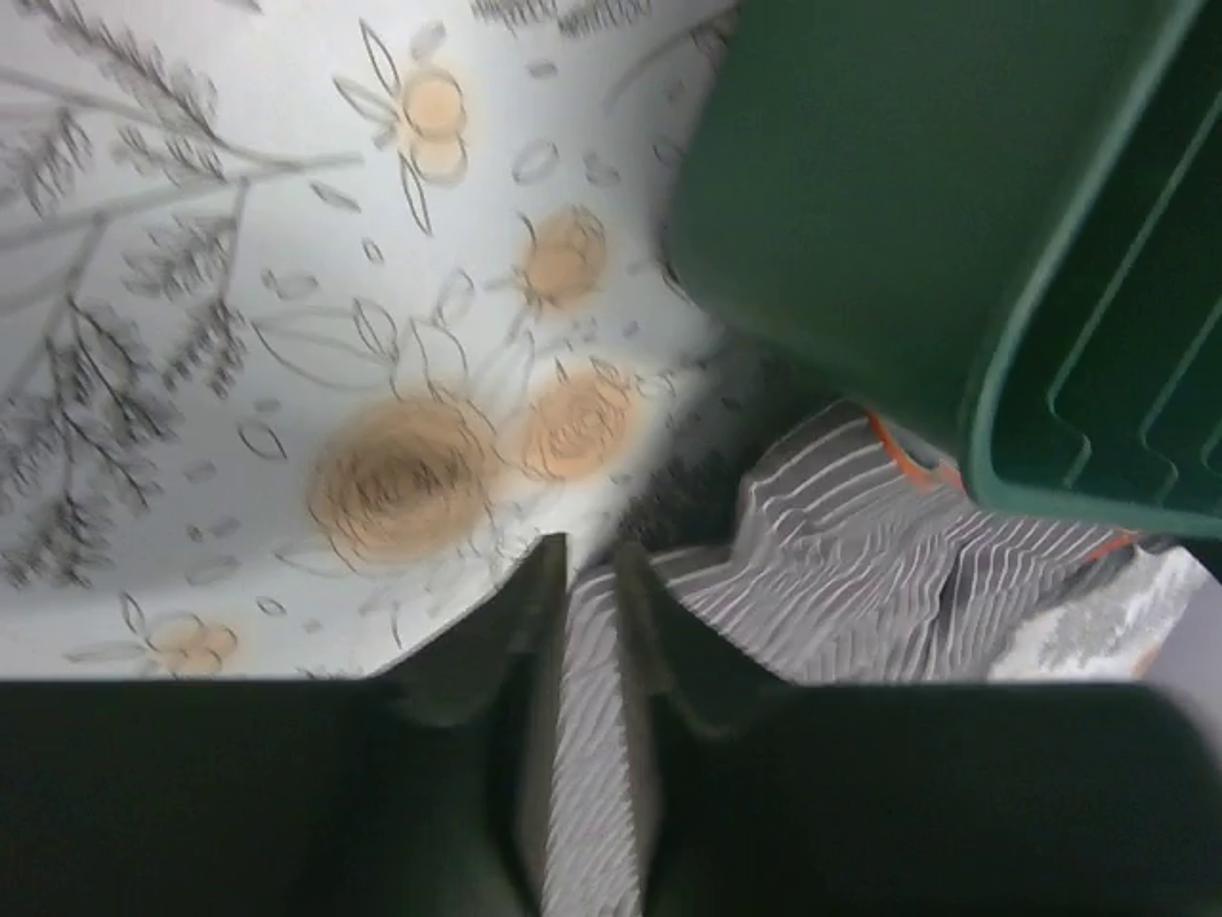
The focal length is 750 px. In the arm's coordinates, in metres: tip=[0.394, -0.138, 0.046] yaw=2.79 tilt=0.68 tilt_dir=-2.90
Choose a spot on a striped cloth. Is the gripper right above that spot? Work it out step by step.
Striped cloth: pixel (863, 572)
Spot straight below the gripper: (517, 490)
Gap right in the picture ~ 0.125 m
Gap up in the picture ~ -0.069 m
Picture right, in the arm's axes = (cos(yaw), sin(yaw)) = (cos(2.79), sin(2.79)) = (-0.939, 0.344)
Picture up, in the arm's axes = (-sin(yaw), cos(yaw)) = (-0.344, -0.939)
Move = gap right * picture right + gap up * picture up = 0.125 * (-0.939, 0.344) + (-0.069) * (-0.344, -0.939) = (-0.094, 0.108) m
Goal = tip + move = (0.394, -0.138) + (-0.094, 0.108) = (0.300, -0.030) m
Length of the move = sqrt((-0.094)**2 + 0.108**2) = 0.143 m
Lined up (within 0.02 m)? 0.143 >= 0.02, so no
